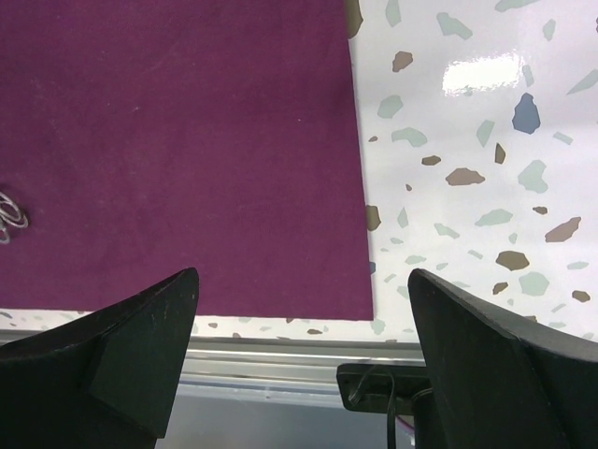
Input: Is it point x=69, y=21 or point x=73, y=251 that's farther from the camera?
Output: point x=73, y=251
Input: From where this photo was taken, how far away is point x=149, y=273 in mm?
Output: 313
Input: I need to know: is point x=388, y=44 nearer the camera than point x=570, y=340 is?
Output: No.
Input: Which lies at the greater depth: point x=555, y=381 or point x=175, y=186?
Output: point x=175, y=186
